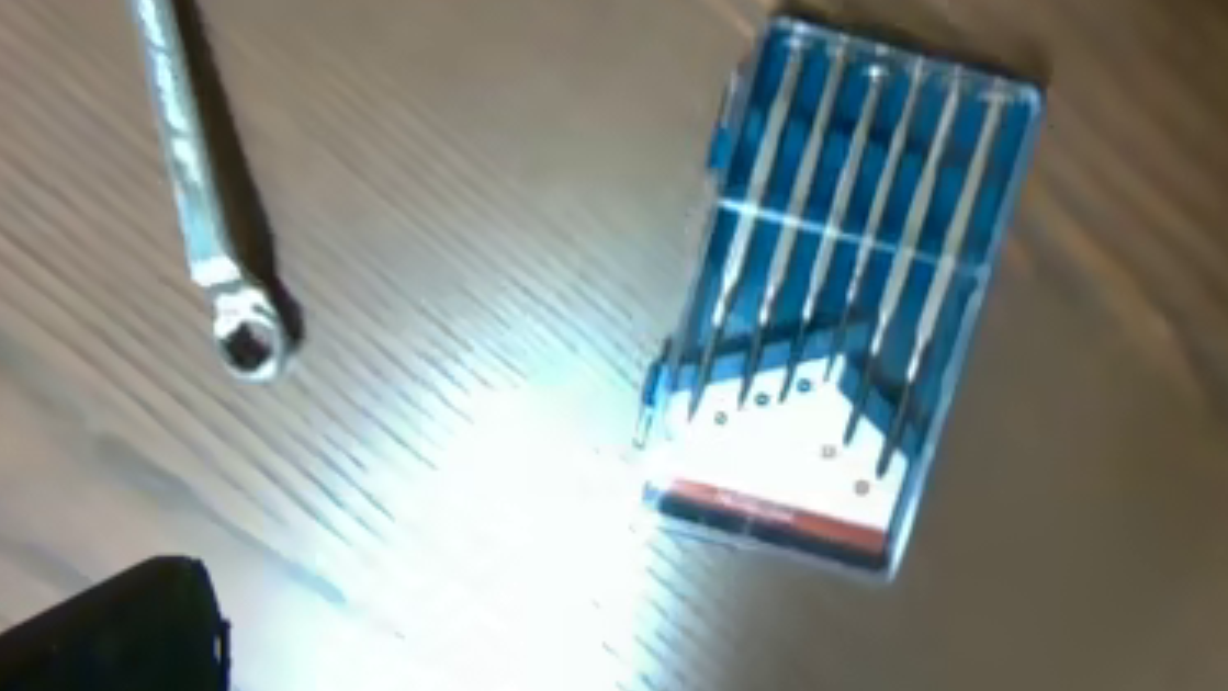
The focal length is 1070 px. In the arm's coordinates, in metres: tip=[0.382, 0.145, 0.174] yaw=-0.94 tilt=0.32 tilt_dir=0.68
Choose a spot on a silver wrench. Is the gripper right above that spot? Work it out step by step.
Silver wrench: at (169, 44)
Spot straight below the gripper: (753, 287)
Gap right in the image ≈ -0.149 m
Gap up in the image ≈ 0.061 m
Image right, in the arm's axes = (cos(yaw), sin(yaw)) = (cos(-0.94), sin(-0.94)) = (0.590, -0.808)
Image up, in the arm's axes = (-sin(yaw), cos(yaw)) = (0.808, 0.590)
Move = gap right × image right + gap up × image up = -0.149 × (0.590, -0.808) + 0.061 × (0.808, 0.590) = (-0.039, 0.156) m
New position = tip + move = (0.382, 0.145) + (-0.039, 0.156) = (0.343, 0.301) m
Length of the move = √((-0.039)² + 0.156²) = 0.161 m
Lined up (within 0.02 m)? 0.161 ≥ 0.02, so no
